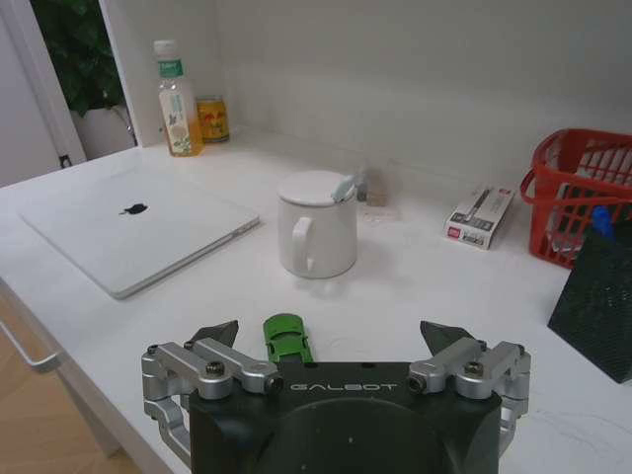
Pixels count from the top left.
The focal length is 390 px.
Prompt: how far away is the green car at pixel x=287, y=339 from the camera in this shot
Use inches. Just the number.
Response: 13.0

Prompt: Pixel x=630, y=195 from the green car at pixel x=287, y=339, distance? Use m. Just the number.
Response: 0.337

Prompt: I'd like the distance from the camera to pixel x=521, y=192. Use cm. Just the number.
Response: 44.4

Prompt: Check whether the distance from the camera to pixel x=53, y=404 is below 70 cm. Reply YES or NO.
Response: NO.

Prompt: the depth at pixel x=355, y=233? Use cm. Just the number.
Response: 43.4

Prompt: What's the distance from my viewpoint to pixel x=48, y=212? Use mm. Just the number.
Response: 556

